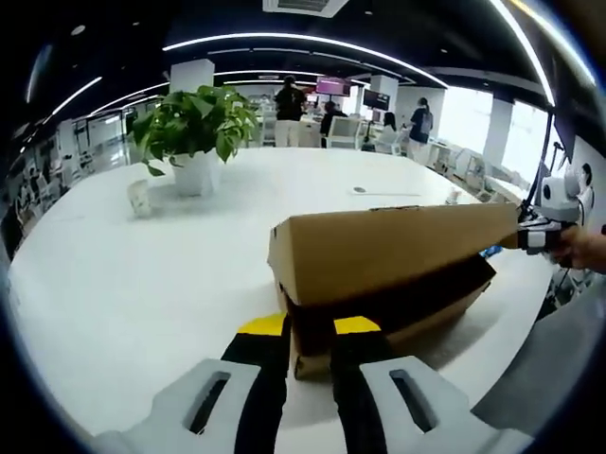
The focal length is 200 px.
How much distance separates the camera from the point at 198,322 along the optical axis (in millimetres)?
207

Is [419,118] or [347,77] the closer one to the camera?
[419,118]

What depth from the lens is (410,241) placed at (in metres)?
0.104

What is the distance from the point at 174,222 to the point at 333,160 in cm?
70.6

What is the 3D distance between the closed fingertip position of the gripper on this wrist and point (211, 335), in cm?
16.1

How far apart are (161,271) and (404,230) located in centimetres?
34.9

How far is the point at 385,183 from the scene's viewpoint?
69.4cm

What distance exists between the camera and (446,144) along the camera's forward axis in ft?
13.209

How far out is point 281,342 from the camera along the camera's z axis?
0.078 m

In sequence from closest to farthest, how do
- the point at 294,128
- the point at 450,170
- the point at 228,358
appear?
the point at 228,358 < the point at 294,128 < the point at 450,170

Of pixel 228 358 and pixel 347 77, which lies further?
pixel 347 77

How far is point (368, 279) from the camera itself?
9.2 centimetres

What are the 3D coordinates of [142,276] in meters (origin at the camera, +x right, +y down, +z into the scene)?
(-0.285, 0.087, 0.243)

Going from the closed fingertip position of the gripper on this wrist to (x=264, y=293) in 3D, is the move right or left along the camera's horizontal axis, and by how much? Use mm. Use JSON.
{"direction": "left", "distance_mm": 62}

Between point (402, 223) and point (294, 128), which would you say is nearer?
point (402, 223)

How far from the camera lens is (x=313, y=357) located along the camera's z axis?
126 mm

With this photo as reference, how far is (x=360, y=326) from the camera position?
88 millimetres

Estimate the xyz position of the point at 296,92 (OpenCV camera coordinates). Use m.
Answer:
(-0.194, -1.862, 2.351)

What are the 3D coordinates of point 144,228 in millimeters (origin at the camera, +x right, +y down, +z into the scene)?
(-385, 6, 347)

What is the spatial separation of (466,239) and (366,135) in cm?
404.7

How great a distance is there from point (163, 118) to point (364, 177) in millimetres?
669

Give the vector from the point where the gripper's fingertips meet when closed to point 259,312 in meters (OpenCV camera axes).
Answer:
(-0.063, 0.062, 0.112)

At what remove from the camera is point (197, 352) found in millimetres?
172

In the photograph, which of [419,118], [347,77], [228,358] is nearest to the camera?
[228,358]

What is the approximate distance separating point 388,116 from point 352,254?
3555mm

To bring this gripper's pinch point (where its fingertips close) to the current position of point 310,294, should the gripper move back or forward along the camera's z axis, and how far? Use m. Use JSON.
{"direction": "back", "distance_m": 0.040}

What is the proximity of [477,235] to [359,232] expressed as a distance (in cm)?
12.4
